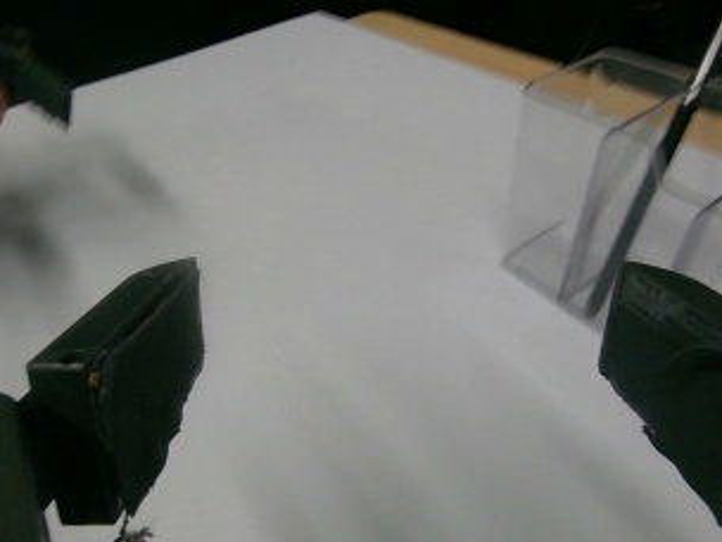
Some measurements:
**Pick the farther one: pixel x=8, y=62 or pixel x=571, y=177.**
Pixel x=8, y=62

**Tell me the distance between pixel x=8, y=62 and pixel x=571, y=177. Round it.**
0.30 meters

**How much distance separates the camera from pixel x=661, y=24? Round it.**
1.50 meters

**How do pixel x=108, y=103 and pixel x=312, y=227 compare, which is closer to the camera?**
Pixel x=312, y=227

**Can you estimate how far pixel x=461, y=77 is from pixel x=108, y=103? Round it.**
0.34 meters

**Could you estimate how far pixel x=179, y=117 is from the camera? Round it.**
0.45 meters

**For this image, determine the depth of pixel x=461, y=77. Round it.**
0.47 meters

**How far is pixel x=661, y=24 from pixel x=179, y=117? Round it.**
1.58 meters

